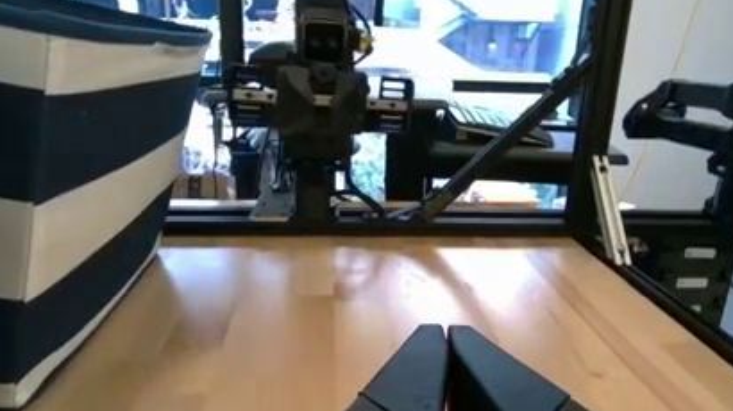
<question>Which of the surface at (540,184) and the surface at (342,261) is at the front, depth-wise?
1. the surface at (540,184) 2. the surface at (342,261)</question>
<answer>2</answer>
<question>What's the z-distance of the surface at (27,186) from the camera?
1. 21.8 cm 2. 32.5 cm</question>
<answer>2</answer>
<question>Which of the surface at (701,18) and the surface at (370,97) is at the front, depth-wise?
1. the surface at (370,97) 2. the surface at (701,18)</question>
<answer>1</answer>
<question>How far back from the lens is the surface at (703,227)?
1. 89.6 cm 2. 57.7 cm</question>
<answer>1</answer>
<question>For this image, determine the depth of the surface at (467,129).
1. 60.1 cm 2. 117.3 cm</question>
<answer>2</answer>
